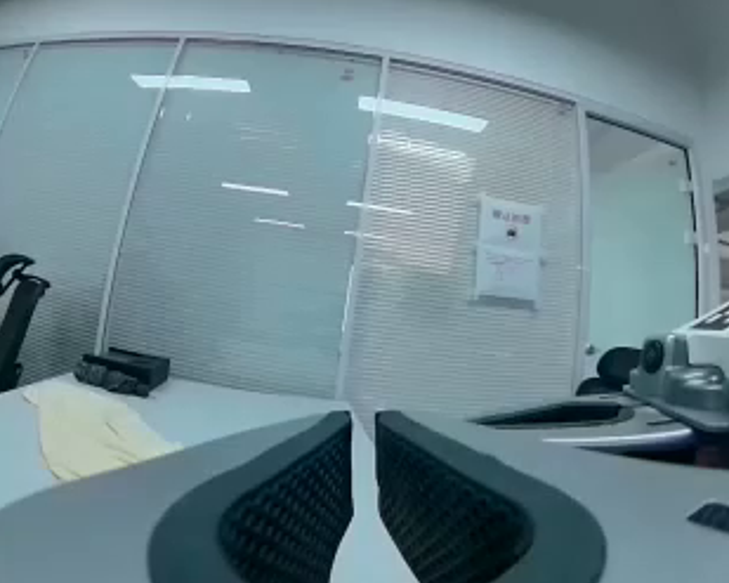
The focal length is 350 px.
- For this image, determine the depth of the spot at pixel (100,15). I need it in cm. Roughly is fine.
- 140 centimeters
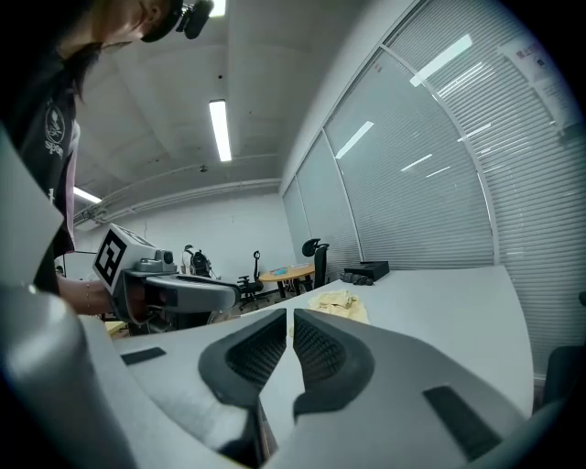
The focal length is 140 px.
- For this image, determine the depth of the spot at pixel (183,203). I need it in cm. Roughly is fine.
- 289 centimeters
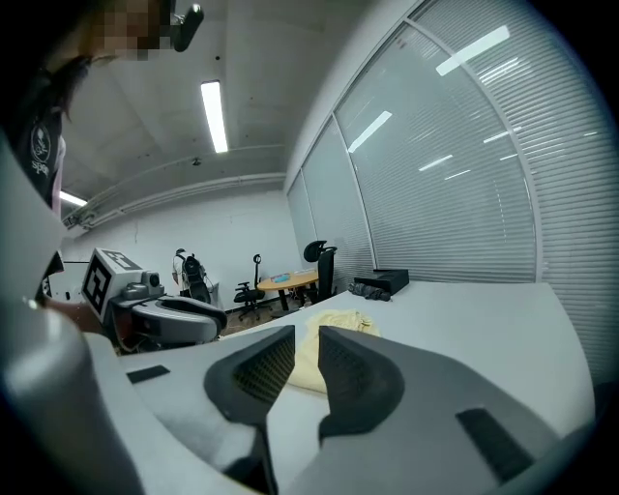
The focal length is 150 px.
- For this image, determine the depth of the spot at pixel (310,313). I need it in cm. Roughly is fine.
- 67 centimeters
